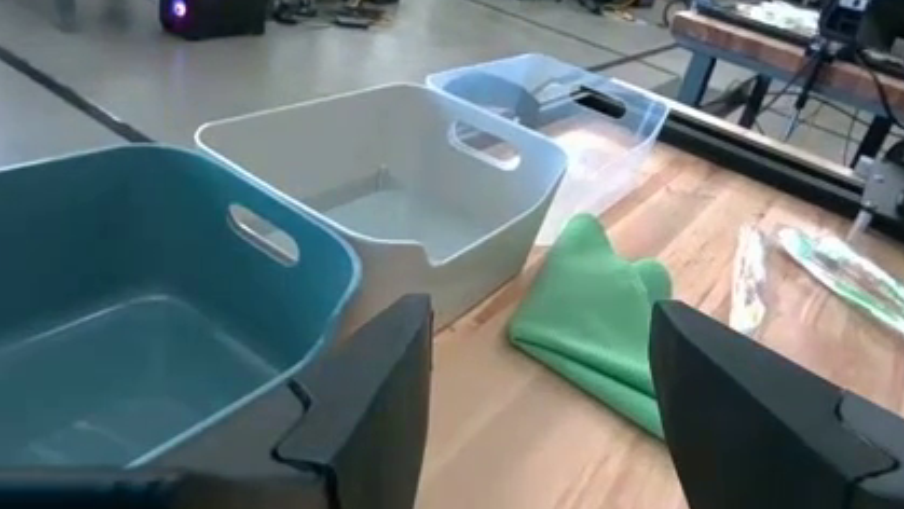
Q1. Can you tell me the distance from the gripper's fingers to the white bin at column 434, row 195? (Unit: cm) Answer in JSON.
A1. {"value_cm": 39.2}

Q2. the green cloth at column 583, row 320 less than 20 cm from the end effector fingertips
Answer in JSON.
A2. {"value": false}

